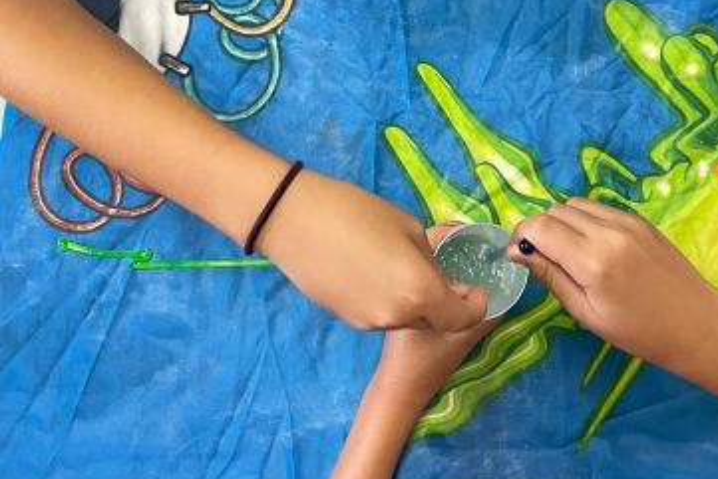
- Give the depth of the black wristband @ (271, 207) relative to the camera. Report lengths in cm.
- about 74.7 cm
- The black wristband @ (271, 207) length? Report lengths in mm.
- about 55 mm
